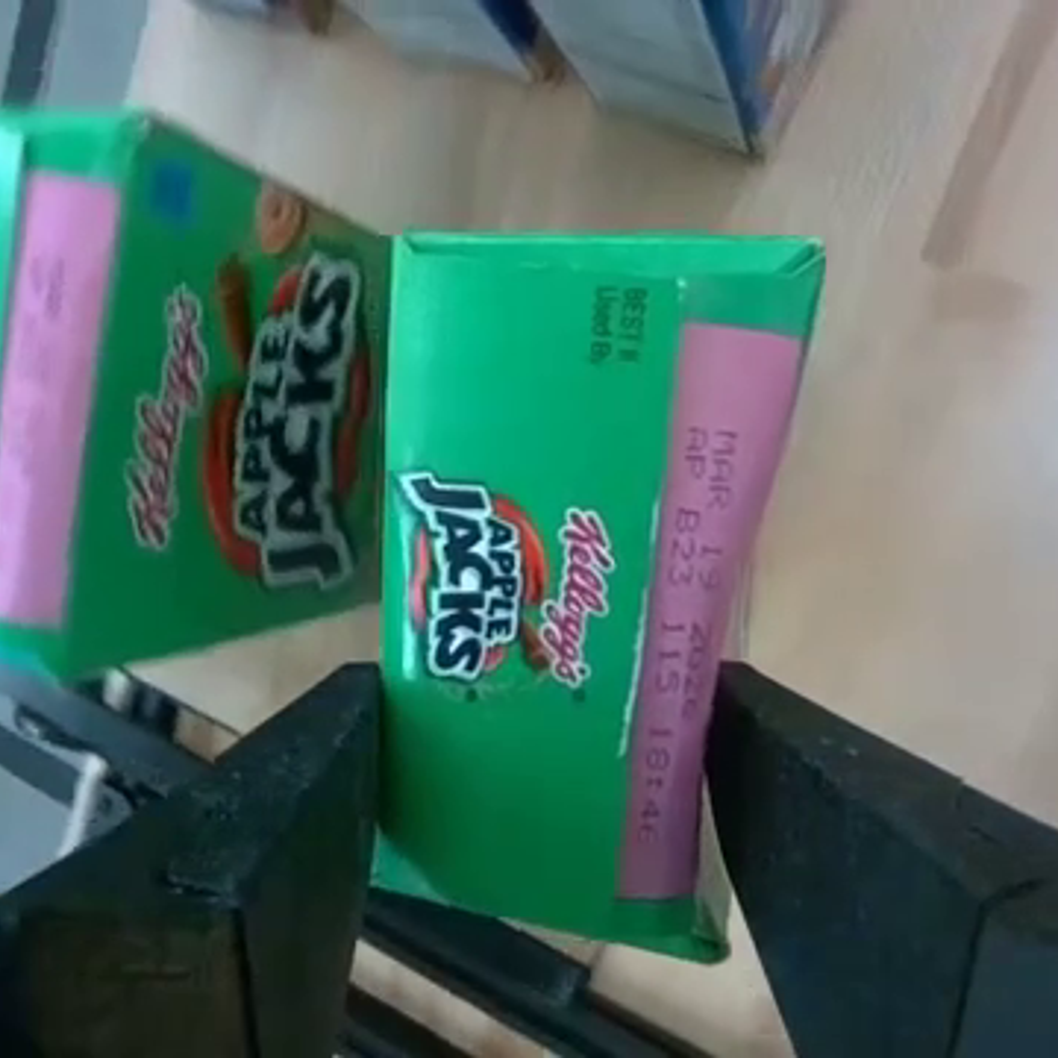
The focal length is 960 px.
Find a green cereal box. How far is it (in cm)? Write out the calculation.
Location: (127, 380)
Endpoints: (111, 661), (130, 112)
Size in pixels = sqrt((130 - 111)**2 + (661 - 112)**2) = 549 px
Actual size ~ 7.0 cm
Distance = focal length * actual size / size in pixels = 960 * 7.0 / 549 = 12.2 cm
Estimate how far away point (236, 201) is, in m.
0.133
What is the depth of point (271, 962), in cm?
6.6
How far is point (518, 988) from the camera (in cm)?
38.2
